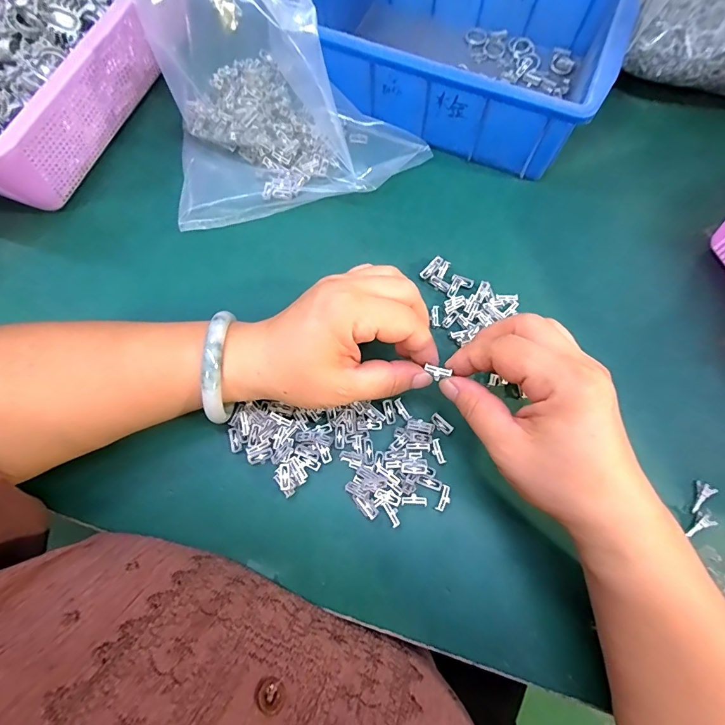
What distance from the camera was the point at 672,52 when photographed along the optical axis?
326 mm

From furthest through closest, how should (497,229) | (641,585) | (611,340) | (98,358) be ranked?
(497,229) > (611,340) > (98,358) > (641,585)

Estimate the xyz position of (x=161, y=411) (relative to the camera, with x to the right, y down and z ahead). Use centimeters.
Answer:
(-11.8, 2.9, 22.9)

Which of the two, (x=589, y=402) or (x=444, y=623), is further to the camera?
(x=444, y=623)

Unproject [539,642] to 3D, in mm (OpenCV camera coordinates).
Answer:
(104, 165, 229)

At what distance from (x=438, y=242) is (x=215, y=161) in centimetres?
20.5

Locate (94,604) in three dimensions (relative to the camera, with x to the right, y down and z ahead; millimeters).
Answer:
(-124, 112, 180)

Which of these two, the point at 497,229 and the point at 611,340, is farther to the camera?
the point at 497,229

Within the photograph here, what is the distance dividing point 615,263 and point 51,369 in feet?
1.290

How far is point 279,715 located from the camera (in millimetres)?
173

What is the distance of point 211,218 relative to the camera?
0.315m

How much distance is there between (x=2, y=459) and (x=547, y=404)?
291mm

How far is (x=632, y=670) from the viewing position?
0.183 metres

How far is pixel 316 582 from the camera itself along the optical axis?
0.779 ft

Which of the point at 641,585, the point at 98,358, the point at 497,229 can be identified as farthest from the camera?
the point at 497,229

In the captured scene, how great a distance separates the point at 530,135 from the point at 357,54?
145 millimetres

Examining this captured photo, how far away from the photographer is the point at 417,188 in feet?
1.092

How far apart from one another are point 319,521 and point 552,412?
157 millimetres

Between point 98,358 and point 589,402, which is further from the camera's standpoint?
point 98,358

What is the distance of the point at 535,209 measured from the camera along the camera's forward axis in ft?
1.073

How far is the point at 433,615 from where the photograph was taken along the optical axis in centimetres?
23.5

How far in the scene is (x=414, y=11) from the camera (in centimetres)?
39.9

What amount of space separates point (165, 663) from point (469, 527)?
17.7 cm
